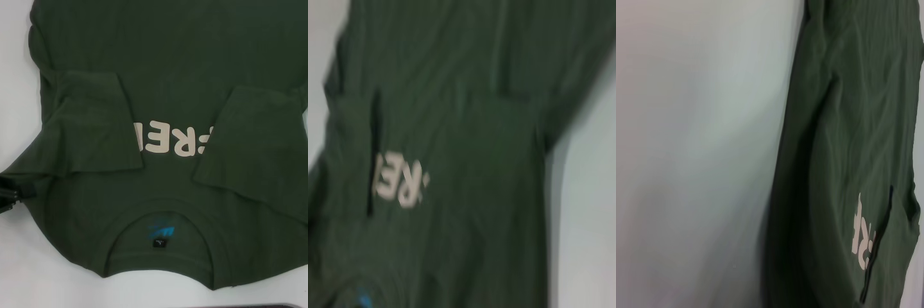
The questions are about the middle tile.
> From the camera's point of view, is the shirt at (468, 95) or the point at (511, 161) farther away?
the shirt at (468, 95)
> Which has the larger depth value, the point at (610, 293) or the point at (522, 194)?
the point at (522, 194)
> Distance from the shirt at (468, 95) to the point at (522, 194)?
13.1 centimeters
> quick q: the point at (598, 54) under 70 centimeters from the cam? True or false?
true
> Quick one: the point at (551, 251) or the point at (371, 22), which is farther out from the camera?
the point at (371, 22)
